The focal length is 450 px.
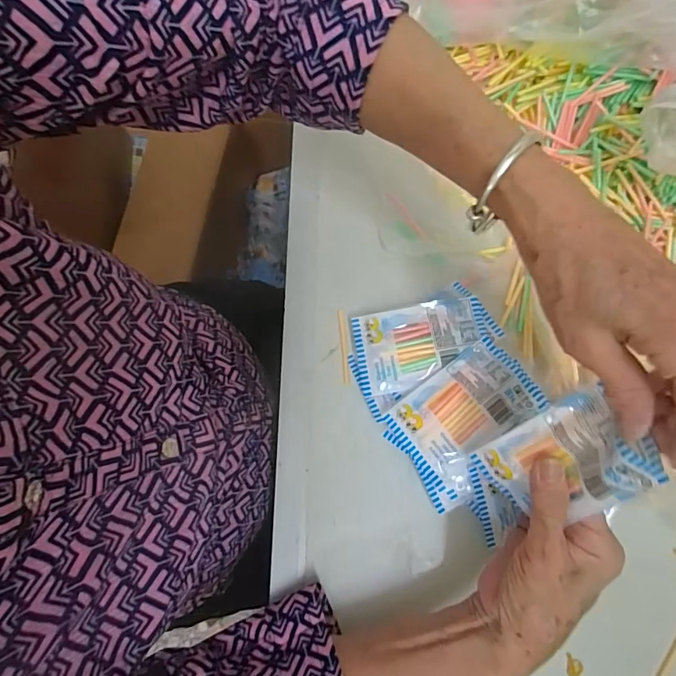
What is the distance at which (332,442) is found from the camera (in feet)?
1.183

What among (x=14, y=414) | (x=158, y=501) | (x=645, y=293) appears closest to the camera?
(x=645, y=293)

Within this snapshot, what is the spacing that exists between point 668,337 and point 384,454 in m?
0.230

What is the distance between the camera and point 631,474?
211mm

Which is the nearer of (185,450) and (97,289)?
(97,289)

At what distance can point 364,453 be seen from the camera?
0.358 meters

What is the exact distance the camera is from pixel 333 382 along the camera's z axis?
0.372 meters

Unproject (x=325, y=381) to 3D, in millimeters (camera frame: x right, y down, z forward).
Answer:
(-8, 36, 373)

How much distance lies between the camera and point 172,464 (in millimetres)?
301

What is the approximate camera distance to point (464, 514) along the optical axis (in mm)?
339

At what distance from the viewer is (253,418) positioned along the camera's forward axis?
398 millimetres

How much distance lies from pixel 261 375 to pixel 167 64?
28.7 centimetres

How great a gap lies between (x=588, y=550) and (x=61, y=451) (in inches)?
10.89

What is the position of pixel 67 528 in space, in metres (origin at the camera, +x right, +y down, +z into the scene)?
(-0.127, 0.092, 0.227)

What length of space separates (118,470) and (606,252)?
10.52 inches

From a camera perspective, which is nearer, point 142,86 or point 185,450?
point 142,86

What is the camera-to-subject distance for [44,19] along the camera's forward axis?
0.176 meters

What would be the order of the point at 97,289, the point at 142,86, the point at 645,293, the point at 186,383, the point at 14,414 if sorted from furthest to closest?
the point at 186,383 → the point at 97,289 → the point at 142,86 → the point at 14,414 → the point at 645,293

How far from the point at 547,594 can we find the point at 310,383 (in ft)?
0.720

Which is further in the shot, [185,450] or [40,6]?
[185,450]

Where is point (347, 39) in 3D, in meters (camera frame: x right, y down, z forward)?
(0.006, -0.148, 0.224)

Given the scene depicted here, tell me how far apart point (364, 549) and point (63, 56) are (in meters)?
0.335

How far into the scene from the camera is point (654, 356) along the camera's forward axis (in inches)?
6.83
